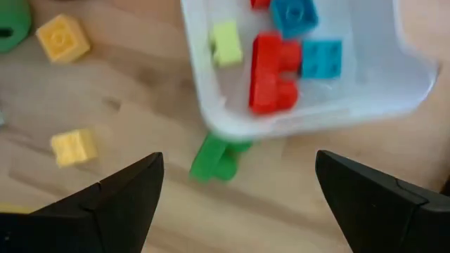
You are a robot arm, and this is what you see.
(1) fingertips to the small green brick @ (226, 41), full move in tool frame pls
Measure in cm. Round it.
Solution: It's 1 cm to the left, 5 cm up and 10 cm forward in the gripper's frame.
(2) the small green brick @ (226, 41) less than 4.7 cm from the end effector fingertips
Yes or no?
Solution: No
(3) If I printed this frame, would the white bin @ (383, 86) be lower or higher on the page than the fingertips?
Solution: The white bin @ (383, 86) is higher in the frame.
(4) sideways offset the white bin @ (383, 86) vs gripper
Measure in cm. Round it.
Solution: I'd say 13 cm to the right.
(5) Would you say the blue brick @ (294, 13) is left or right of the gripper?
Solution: Right.
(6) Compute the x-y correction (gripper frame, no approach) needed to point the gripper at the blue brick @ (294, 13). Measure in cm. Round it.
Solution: The alignment correction needed for the blue brick @ (294, 13) in the gripper's frame is 5 cm to the right and 8 cm up.
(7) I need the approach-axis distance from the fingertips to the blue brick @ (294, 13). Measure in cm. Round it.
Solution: About 11 cm.
